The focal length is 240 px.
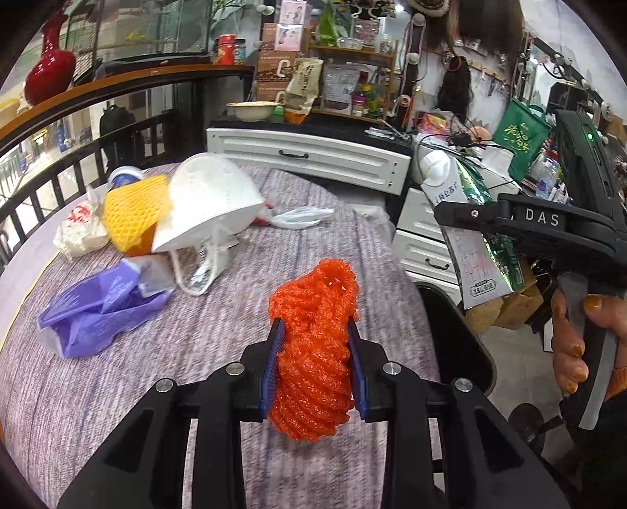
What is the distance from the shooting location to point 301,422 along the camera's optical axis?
90mm

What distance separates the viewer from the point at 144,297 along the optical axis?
18.1cm

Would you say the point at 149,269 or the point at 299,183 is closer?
the point at 149,269

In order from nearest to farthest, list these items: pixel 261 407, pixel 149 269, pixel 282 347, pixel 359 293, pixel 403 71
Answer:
pixel 261 407 → pixel 282 347 → pixel 149 269 → pixel 359 293 → pixel 403 71

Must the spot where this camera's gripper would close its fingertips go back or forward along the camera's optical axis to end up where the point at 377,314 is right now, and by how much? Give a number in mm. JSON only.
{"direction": "forward", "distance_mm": 98}

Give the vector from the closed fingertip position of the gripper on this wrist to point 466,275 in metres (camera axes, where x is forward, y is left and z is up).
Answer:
(0.016, -0.109, 0.026)

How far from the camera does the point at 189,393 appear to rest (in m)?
0.07

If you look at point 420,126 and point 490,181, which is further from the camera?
point 420,126

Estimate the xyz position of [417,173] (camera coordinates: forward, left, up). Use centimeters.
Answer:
(71.8, -34.7, 30.2)

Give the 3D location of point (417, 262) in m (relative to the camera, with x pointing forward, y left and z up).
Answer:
(0.926, -0.421, 0.005)

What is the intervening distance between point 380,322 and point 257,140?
2.655 ft

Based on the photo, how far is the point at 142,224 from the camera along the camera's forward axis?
0.20m

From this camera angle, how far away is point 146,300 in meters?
0.18

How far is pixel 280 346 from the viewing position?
0.338ft

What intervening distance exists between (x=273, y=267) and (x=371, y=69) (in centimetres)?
99.3

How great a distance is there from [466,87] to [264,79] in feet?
2.98

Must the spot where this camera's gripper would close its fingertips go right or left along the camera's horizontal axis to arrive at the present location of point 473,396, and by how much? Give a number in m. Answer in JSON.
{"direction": "right", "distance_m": 0.052}

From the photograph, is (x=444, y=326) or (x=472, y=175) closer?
(x=472, y=175)

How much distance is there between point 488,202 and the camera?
124 millimetres

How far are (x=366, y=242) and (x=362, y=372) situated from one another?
24.9cm

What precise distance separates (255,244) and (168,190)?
12.6 cm

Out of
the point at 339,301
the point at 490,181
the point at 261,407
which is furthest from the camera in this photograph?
the point at 490,181

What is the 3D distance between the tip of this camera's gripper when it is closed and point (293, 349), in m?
0.03

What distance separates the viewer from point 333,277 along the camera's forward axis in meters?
0.15

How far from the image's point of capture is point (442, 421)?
6.1 cm

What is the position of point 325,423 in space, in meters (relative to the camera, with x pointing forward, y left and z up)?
(0.089, -0.005, -0.070)
